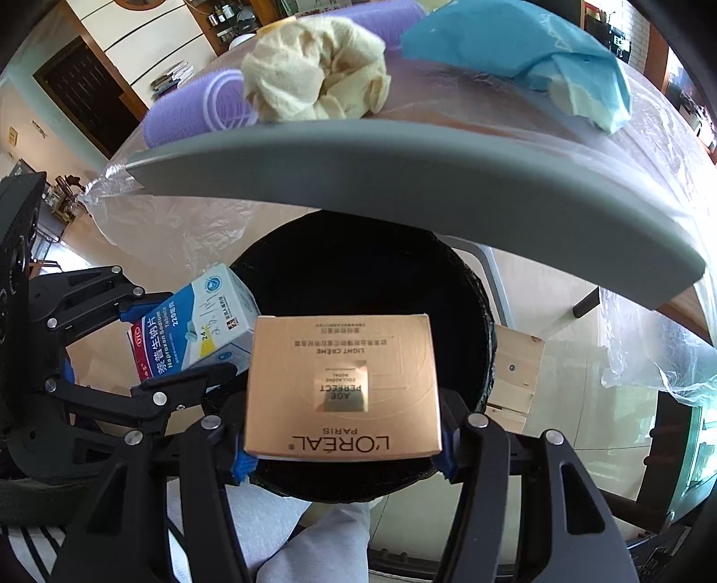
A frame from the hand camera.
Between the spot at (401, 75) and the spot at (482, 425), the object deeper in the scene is the spot at (401, 75).
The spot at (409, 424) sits 0.075 m from the camera.
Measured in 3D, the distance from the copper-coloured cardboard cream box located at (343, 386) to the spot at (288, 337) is 0.024 m.
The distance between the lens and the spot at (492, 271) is 0.725 m.
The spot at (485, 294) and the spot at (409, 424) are 0.137 m apart.
